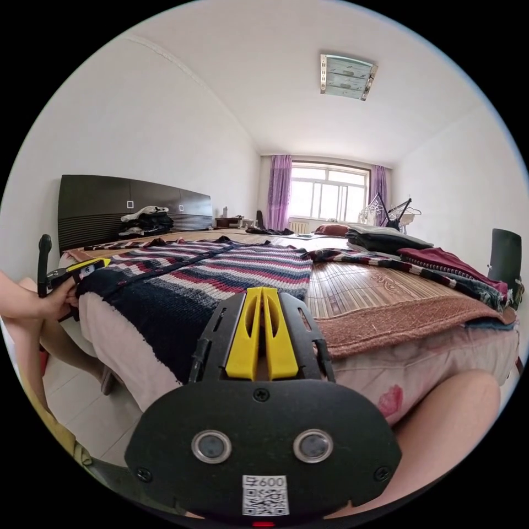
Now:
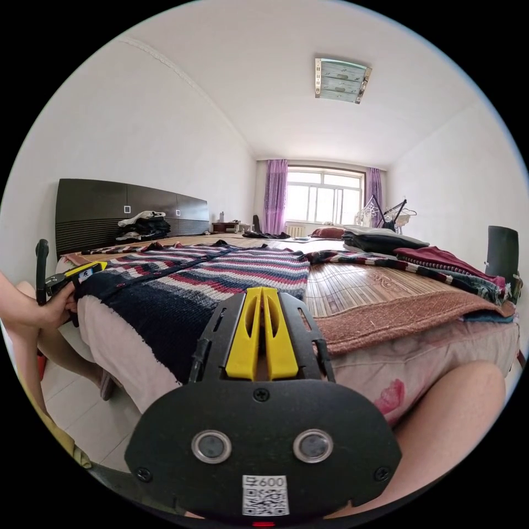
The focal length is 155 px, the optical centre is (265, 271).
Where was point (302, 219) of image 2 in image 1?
[306, 215]
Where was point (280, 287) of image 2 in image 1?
[282, 286]
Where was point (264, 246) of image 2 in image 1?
[267, 242]
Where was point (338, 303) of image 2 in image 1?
[340, 305]
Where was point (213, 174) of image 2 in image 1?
[217, 170]
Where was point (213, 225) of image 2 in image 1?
[216, 220]
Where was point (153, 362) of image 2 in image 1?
[154, 361]
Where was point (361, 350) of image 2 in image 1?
[361, 354]
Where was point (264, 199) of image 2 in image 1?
[268, 194]
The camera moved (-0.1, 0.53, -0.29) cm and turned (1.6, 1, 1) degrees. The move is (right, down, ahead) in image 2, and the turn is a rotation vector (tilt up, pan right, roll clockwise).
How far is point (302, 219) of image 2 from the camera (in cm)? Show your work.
Same point in image 1: (306, 215)
Lens distortion: small
Without the rotation = (306, 215) rotated by (-1.6, -1, -1) degrees = (302, 219)
Shift in x = 302 - 302 = 0 px, too small to triangulate
Depth ~ 424.9 cm
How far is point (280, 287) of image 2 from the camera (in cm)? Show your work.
Same point in image 1: (282, 286)
Lens distortion: small
Without the rotation = (282, 286) rotated by (-1.6, -1, -1) degrees = (280, 290)
Shift in y = 290 - 287 = 3 px, too small to triangulate
Depth ~ 26.3 cm
